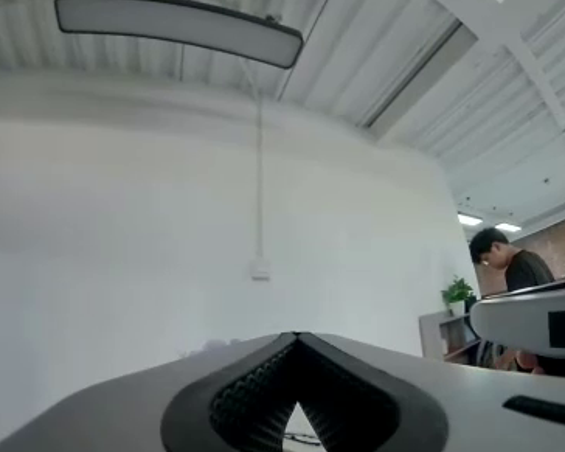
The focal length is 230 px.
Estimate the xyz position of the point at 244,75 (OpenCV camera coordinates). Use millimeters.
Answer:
(-274, -1040, 1438)

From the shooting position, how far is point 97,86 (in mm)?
1157

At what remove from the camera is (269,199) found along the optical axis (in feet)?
4.232

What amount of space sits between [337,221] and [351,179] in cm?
39.0

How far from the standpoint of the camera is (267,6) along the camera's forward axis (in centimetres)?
99.3

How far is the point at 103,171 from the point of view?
1.012 metres

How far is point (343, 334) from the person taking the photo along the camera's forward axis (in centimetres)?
113.3

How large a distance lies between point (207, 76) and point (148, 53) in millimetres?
425

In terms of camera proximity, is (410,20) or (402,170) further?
(402,170)

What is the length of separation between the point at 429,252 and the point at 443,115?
48.72 inches

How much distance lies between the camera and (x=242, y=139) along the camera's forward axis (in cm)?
138.9

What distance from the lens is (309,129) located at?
5.394 ft

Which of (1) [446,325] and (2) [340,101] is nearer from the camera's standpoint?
(1) [446,325]

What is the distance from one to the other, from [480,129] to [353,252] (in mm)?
1983

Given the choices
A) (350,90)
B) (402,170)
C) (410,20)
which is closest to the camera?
(410,20)

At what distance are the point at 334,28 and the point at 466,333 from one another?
2187 millimetres

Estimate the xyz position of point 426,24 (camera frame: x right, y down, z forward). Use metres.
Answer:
(0.864, -1.235, 0.996)

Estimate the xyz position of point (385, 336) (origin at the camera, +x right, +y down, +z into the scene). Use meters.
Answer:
(0.585, 0.641, 1.209)

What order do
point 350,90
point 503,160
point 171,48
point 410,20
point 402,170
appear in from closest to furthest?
1. point 410,20
2. point 171,48
3. point 350,90
4. point 402,170
5. point 503,160

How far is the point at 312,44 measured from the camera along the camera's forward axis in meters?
1.214

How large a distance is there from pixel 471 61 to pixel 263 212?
161.8 centimetres

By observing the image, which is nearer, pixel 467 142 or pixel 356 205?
pixel 356 205

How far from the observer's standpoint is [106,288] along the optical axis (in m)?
0.848
